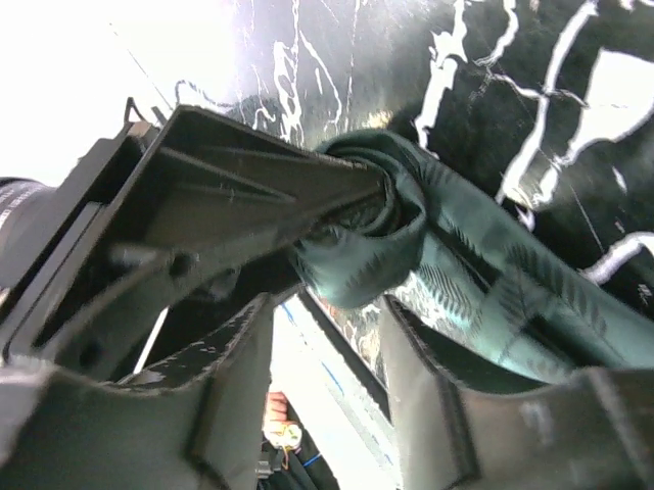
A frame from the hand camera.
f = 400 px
[INFO] the green fabric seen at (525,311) from gripper fingertips: 2.7 inches
